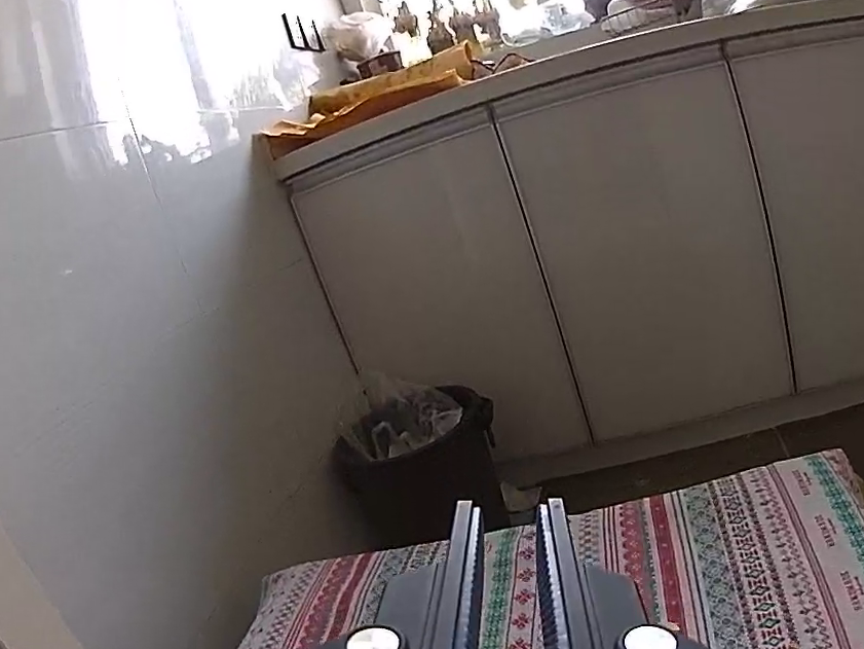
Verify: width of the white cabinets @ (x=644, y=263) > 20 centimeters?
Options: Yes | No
Yes

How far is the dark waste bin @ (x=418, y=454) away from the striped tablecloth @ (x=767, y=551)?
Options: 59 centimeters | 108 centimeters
59 centimeters

